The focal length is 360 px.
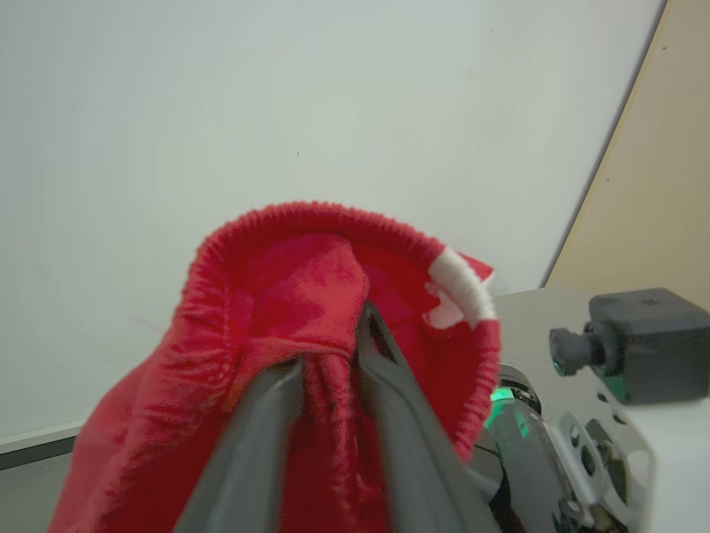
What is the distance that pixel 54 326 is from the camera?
52.0 centimetres

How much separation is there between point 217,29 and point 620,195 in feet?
4.941

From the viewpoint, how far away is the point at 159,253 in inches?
23.28

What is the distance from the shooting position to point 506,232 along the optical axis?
52.37 inches

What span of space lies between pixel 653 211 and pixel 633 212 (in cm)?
6.0

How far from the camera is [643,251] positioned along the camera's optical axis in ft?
4.531

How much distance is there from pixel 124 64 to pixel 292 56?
0.271m

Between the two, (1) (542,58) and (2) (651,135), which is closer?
(1) (542,58)

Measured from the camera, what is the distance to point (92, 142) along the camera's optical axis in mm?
477

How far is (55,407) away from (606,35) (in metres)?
1.823

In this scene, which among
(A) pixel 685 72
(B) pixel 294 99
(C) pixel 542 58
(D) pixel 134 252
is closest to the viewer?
(D) pixel 134 252

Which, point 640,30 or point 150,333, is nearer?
point 150,333

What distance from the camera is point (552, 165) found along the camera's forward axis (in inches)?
53.60

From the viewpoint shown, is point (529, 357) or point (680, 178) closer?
point (529, 357)

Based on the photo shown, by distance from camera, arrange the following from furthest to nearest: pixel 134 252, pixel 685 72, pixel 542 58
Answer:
pixel 685 72 > pixel 542 58 > pixel 134 252

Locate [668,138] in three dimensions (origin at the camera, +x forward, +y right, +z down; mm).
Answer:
(1307, 1081, -441)

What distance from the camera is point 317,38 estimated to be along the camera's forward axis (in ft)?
2.099

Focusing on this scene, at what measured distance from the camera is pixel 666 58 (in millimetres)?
1285

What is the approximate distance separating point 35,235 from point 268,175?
380 millimetres

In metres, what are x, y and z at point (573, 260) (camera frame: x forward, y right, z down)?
(1.554, 0.901, -0.021)

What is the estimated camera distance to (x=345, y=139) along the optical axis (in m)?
0.756

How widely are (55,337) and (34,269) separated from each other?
0.121 meters

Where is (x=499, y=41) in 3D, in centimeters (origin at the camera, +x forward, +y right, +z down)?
(93.8, 36.0, -56.3)
